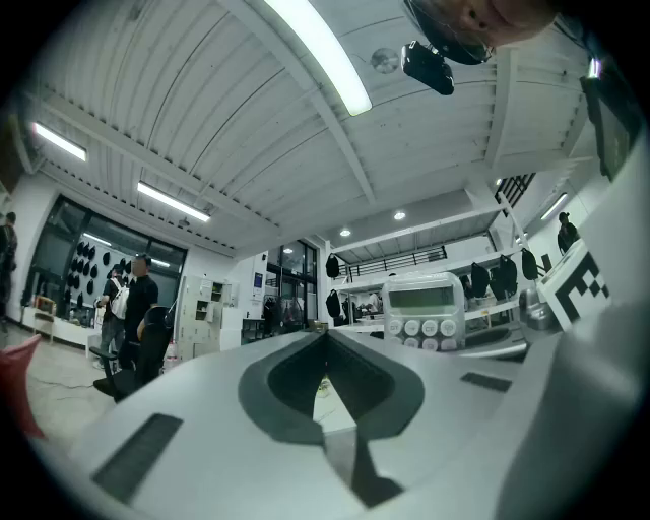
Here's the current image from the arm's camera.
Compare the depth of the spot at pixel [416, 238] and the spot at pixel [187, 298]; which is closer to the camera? The spot at pixel [416, 238], by the look of it.
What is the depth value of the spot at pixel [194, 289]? 2.55 m from the camera.
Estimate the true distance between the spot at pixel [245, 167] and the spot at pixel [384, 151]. 1.75 m or so.
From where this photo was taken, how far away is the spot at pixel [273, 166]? 1.73 m, roughly.
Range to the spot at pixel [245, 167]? The spot at pixel [245, 167] sits about 1.67 m away.
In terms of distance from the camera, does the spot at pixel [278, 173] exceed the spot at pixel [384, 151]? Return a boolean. true
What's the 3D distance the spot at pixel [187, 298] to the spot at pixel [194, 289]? I get 0.22 m.
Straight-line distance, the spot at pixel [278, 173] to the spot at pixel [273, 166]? Roughly 0.13 m in a straight line.
